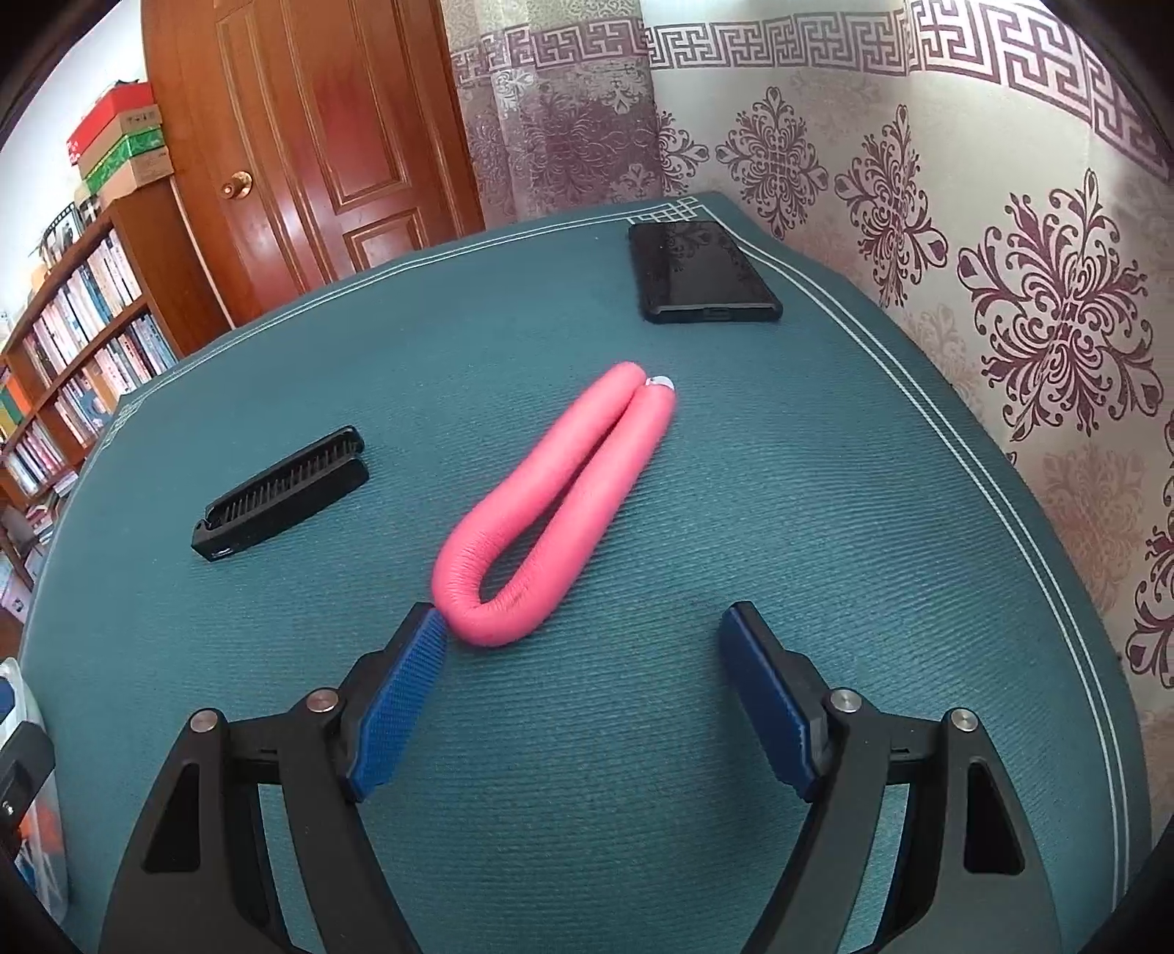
Input: Suppose the black folding comb is pushed on its right side, camera view. Does it slide toward the black phone?
Output: no
Input: If this photo were converted to a disparity image with closer points shown lighter, which would be darker, the black folding comb or the black phone?
Output: the black phone
Input: If I flick the black folding comb sideways toward whichever left-or-right border of the image is closest, does it go left or right?
Output: left
